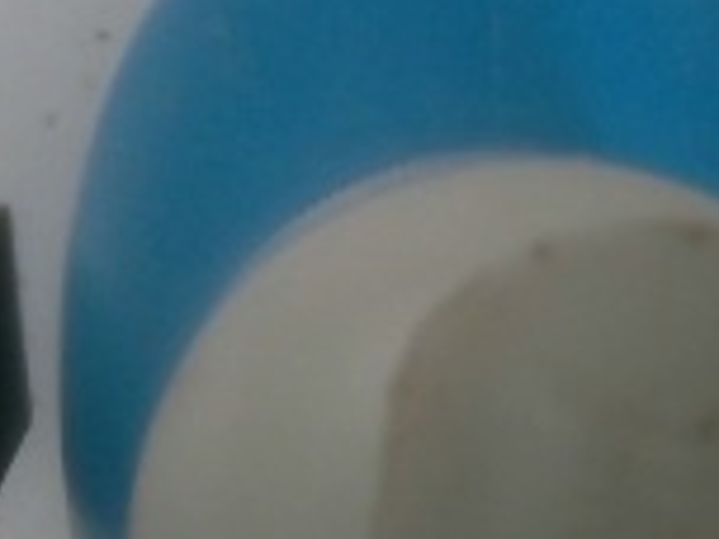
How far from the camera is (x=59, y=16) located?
21.7 centimetres

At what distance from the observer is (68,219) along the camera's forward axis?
22.5 cm

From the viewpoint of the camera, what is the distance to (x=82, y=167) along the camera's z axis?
0.732ft

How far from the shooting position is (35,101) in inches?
8.65

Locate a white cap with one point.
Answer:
(517, 470)

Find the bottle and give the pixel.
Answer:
(428, 26)
